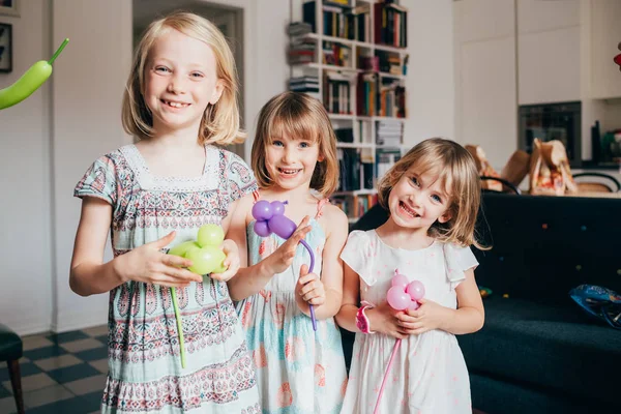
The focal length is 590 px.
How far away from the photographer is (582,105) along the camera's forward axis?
621cm

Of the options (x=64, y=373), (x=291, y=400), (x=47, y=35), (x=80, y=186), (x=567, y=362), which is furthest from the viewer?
(x=47, y=35)

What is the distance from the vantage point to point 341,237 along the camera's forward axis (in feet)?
4.83

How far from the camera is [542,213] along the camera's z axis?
2566 millimetres

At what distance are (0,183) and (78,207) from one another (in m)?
0.48

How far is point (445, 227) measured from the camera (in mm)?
1527

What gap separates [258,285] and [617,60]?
97cm

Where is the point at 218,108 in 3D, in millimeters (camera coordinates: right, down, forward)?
(-190, -205, 1234)

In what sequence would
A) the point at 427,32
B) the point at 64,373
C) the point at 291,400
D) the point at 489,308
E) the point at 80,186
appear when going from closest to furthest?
the point at 80,186
the point at 291,400
the point at 489,308
the point at 64,373
the point at 427,32

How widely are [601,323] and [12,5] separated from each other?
3.60m

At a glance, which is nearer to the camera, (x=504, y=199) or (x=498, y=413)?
(x=498, y=413)

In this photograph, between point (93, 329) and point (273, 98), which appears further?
point (93, 329)

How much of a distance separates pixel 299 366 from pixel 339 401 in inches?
6.8

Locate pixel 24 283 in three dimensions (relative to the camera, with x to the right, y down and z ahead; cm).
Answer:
(-182, 48, 377)

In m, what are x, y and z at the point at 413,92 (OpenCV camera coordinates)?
(1.08, -1.20, 6.24)

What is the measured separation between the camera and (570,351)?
195 cm

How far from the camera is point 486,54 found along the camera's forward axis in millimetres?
6934

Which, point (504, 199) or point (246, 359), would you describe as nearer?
point (246, 359)

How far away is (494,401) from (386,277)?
0.96m

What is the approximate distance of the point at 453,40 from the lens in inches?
285

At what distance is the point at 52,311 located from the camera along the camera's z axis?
153 inches

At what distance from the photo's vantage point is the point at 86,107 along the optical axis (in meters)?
3.87

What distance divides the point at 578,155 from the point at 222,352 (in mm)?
5989
